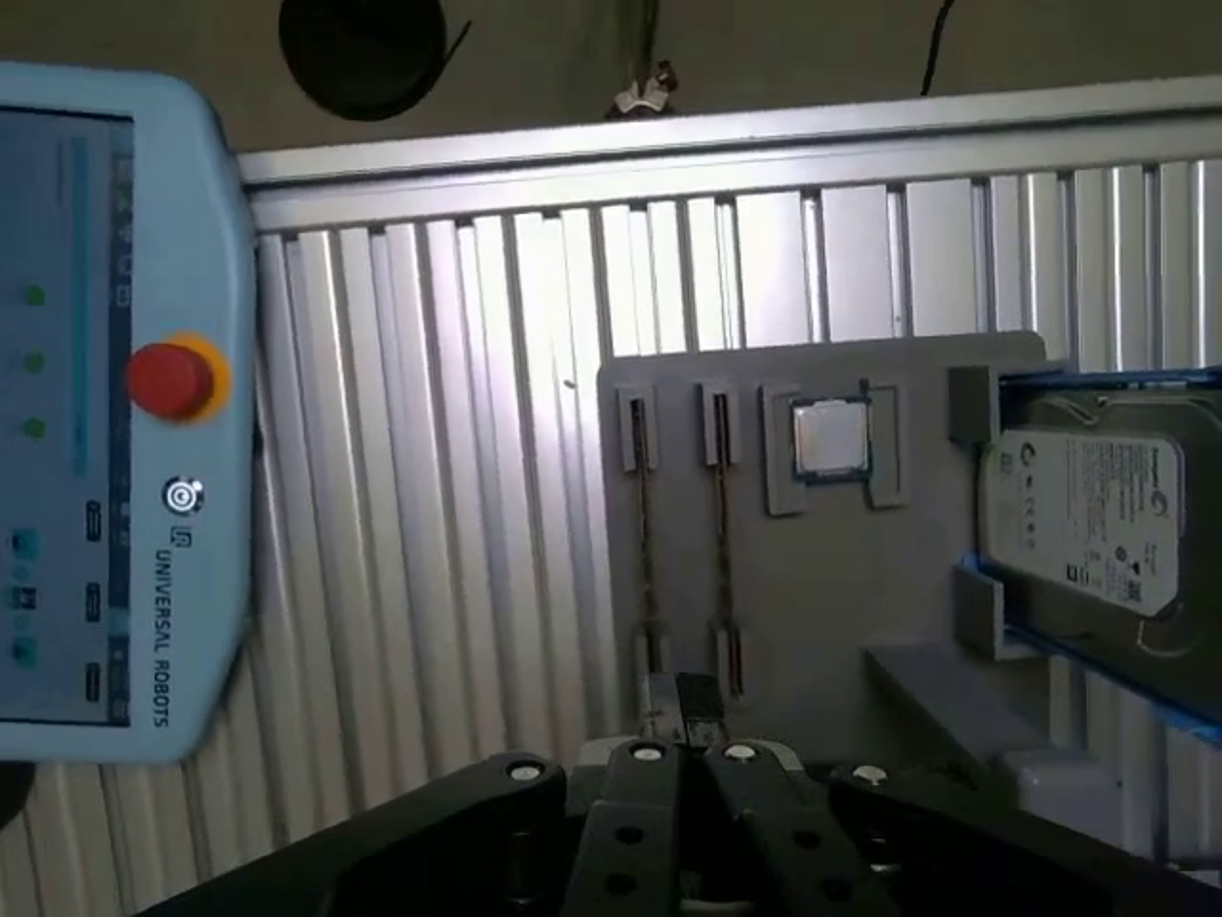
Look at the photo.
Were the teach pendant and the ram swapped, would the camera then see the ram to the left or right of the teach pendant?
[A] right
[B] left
B
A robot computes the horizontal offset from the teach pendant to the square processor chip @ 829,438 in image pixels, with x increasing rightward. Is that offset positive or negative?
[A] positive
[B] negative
A
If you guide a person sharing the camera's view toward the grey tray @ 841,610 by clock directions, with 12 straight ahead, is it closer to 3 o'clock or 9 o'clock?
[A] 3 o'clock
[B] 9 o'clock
A
